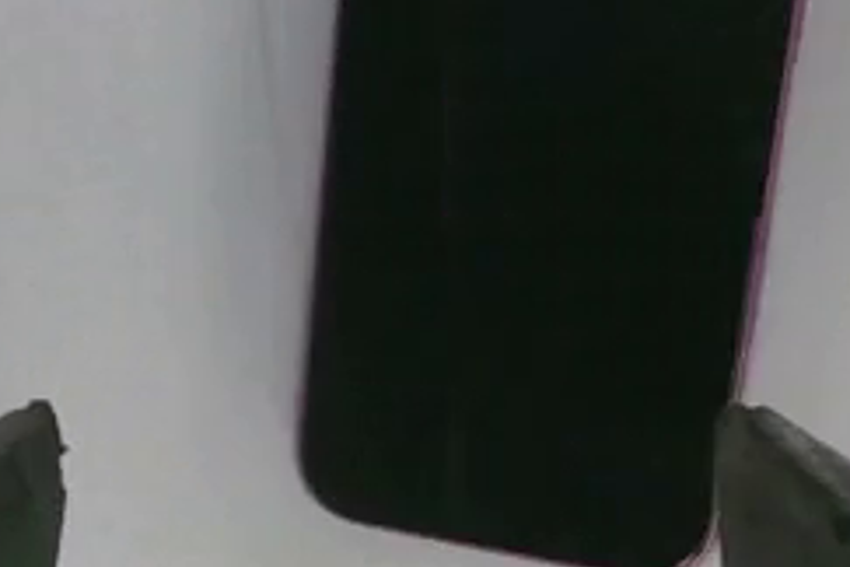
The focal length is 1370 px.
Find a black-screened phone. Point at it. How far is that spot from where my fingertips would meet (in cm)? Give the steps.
Where the fingertips would meet: at (386, 446), depth ≈ 14.9 cm
Black-screened phone: at (568, 78), depth ≈ 21.1 cm
Ahead = object depth - fingertip depth = 21.1 - 14.9 = 6.2 cm
Right of the fingertips ≈ 2.7 cm
Down from the fingertips ≈ -4.9 cm
Total distance = sqrt(ahead^2 + right^2 + down^2) = sqrt(6.2^2 + 2.7^2 + (-4.9)^2) = 8.4 cm
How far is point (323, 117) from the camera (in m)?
0.224
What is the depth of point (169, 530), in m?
0.242
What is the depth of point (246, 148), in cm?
22.7
